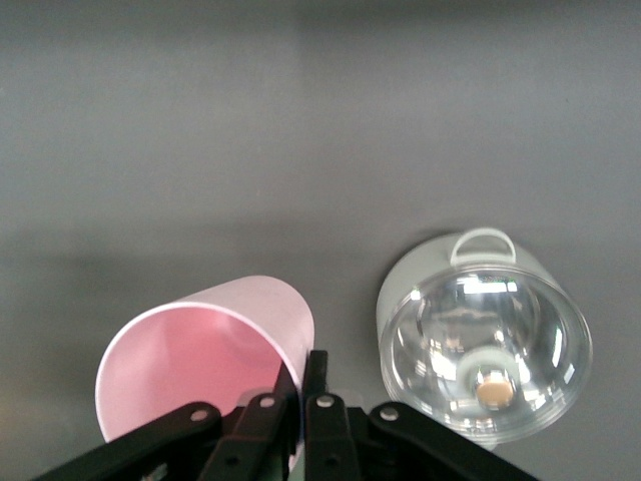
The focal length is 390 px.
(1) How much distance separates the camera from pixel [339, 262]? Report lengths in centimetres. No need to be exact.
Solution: 58 centimetres
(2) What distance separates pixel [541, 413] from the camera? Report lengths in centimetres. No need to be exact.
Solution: 47 centimetres
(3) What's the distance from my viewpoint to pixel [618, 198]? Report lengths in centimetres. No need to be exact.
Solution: 51 centimetres
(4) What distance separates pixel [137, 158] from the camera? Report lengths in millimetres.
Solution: 569 millimetres
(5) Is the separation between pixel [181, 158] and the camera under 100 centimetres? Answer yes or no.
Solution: yes
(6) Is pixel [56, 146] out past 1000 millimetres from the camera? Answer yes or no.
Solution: no
